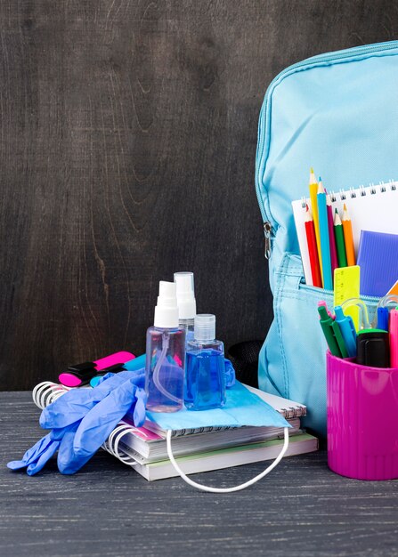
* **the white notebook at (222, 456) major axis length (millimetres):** 202
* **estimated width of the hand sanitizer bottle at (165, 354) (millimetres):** 39
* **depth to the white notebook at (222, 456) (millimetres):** 1097
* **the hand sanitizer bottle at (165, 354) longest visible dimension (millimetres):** 130
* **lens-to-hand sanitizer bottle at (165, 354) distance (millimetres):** 1137
